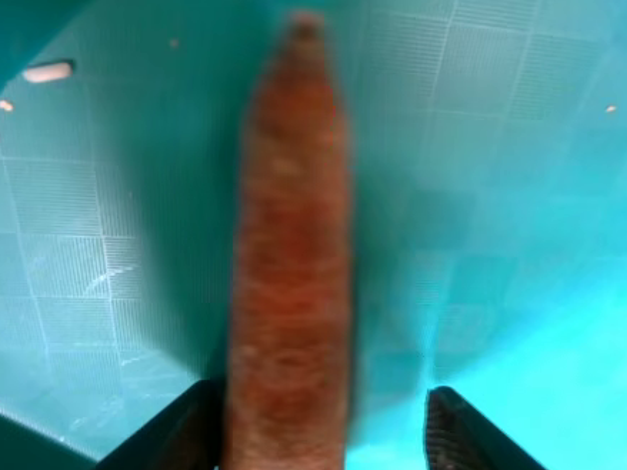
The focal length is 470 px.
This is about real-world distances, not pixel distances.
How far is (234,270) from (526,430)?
9.0cm

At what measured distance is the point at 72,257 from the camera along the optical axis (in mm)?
77

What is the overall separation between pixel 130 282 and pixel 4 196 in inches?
0.90

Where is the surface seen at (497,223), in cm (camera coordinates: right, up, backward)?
(3.3, 0.2, -8.3)

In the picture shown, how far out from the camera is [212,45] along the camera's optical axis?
0.207ft

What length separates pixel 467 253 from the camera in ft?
0.282

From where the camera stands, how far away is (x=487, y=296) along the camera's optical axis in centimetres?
9.2

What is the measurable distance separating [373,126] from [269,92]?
0.017 m

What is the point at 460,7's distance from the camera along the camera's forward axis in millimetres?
64

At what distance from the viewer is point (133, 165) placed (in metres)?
0.070

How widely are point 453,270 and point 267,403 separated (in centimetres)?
4.2

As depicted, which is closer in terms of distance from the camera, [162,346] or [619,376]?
[162,346]

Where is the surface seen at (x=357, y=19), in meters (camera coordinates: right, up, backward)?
(0.006, 0.030, -0.064)

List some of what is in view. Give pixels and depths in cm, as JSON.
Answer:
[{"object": "small orange carrot", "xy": [289, 240], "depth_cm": 7.0}]

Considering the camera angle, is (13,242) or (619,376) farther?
(619,376)

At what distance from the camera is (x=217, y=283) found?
83 millimetres

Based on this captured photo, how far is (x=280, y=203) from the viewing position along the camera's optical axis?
0.069 meters

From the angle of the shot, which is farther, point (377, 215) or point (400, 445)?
point (400, 445)
